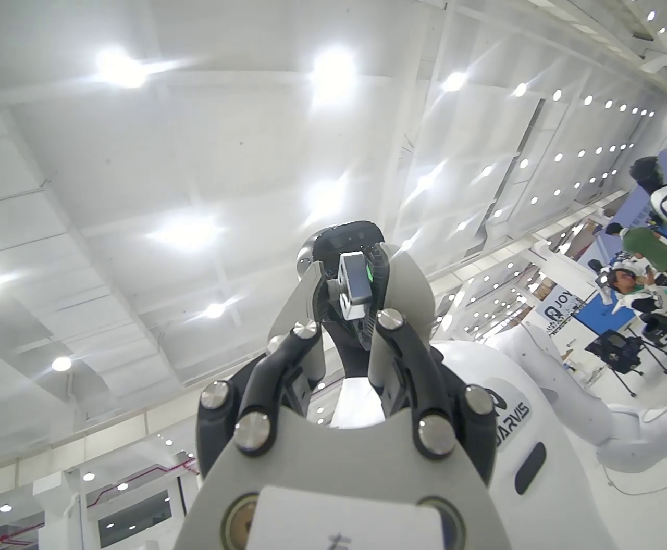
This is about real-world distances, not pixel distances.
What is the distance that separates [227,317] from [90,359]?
2.169m

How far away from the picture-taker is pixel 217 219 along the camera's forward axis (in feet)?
11.143

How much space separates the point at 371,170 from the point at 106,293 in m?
4.251

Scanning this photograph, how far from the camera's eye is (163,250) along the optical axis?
3.326 meters

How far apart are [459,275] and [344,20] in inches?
207.96

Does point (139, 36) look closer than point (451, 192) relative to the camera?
Yes

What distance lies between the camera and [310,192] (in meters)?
3.773

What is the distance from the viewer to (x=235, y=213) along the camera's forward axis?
3.465m

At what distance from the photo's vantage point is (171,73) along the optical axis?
7.897 ft

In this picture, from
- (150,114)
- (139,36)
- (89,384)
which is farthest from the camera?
(89,384)

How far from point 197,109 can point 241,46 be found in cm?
82.2

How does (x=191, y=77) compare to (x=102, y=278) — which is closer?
(x=191, y=77)

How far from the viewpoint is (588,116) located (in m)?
4.943

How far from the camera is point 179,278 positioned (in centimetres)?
361.8

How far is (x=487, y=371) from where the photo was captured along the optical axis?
34.0 cm

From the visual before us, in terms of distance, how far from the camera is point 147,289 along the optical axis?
11.479 feet

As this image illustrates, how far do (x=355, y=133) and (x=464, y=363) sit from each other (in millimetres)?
3751

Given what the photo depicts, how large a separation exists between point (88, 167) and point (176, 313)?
2.332 m

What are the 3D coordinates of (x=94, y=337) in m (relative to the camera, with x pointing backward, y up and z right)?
(-3.355, -1.096, -3.749)

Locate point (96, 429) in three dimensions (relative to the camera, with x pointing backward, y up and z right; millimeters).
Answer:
(-3758, -2875, -4330)

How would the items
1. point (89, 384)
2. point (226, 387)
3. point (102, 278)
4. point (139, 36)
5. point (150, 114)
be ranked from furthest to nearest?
1. point (89, 384)
2. point (102, 278)
3. point (150, 114)
4. point (139, 36)
5. point (226, 387)

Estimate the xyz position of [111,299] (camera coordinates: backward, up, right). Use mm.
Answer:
(-3207, -496, -3268)
